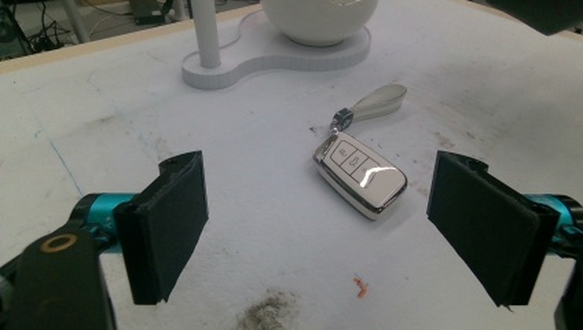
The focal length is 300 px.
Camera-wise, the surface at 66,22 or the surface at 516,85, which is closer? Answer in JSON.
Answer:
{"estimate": "surface at 516,85"}
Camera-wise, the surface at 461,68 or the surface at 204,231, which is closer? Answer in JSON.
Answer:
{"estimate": "surface at 204,231"}
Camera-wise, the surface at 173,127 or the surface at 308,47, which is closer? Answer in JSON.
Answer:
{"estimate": "surface at 173,127"}
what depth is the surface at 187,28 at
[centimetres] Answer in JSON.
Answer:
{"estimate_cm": 39.0}
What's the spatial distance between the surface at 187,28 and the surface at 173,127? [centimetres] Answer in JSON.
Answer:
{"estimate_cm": 20.7}
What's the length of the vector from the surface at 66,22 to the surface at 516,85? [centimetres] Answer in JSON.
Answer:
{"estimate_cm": 209.9}
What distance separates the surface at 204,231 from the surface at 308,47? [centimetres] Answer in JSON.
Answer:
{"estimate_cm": 24.6}
